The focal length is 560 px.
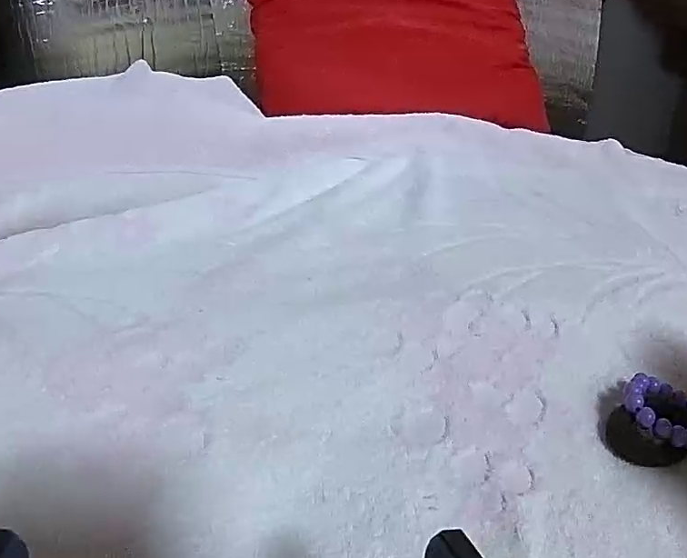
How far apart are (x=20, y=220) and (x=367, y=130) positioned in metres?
0.337

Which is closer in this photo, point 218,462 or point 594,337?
point 218,462

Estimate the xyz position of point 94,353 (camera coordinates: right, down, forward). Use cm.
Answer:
(-12.8, 3.6, 26.5)

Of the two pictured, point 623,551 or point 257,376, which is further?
point 257,376

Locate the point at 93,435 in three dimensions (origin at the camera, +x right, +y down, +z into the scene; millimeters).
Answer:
(-108, 67, 218)

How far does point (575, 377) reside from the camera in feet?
0.863

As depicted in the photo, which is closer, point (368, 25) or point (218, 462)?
point (218, 462)

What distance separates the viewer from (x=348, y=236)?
1.221 feet

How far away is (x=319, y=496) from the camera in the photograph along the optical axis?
7.88 inches

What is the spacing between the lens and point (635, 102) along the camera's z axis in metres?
0.962

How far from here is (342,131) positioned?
0.546 m

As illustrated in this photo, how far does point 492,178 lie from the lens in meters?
0.488

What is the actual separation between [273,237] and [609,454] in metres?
0.246

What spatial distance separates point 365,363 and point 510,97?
23.34 inches

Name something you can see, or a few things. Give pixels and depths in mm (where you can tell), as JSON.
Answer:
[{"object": "bracelet", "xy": [669, 413]}, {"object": "red cushion", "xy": [392, 17], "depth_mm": 715}]

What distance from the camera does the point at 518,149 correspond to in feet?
1.821

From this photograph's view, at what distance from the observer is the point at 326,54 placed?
69.6cm

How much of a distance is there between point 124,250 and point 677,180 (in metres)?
0.593
